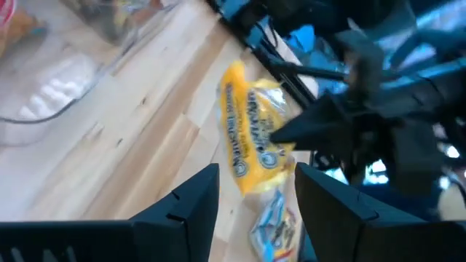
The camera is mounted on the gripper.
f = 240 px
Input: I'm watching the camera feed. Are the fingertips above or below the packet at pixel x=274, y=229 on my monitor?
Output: Above.
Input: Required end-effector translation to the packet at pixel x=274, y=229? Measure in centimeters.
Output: 5.7 cm right, 24.2 cm down, 23.3 cm forward.
